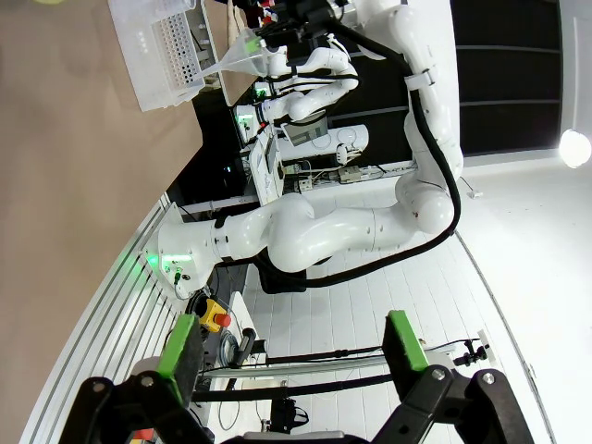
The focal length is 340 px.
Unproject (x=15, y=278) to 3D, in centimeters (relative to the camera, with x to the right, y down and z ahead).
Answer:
(-28.8, 5.3, 25.6)

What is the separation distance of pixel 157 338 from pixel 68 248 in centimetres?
45.5

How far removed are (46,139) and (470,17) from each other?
16.263 feet

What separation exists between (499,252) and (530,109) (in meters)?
2.731

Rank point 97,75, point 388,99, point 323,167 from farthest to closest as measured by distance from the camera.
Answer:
point 323,167, point 388,99, point 97,75

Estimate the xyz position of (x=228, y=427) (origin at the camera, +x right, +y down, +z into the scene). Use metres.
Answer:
(-0.201, 0.611, 0.885)

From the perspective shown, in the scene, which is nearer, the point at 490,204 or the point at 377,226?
the point at 377,226

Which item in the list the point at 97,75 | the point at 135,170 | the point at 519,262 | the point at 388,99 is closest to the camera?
the point at 97,75

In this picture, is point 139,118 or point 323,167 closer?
point 139,118

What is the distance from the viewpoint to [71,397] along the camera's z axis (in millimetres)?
425

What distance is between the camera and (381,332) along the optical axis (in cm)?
282.5

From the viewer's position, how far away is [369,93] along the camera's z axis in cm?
448.2

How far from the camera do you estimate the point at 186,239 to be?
794 millimetres

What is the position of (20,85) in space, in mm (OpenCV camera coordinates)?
(-321, -167, 270)

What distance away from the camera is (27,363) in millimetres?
244

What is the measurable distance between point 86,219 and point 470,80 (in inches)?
196.26

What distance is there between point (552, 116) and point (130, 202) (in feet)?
19.629

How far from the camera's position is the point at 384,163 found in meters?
5.198

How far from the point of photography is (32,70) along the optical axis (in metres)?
0.287

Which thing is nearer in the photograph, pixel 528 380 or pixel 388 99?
pixel 528 380

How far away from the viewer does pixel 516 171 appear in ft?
13.774

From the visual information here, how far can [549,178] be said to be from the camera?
388.9cm

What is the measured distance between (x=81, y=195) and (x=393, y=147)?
5141 millimetres
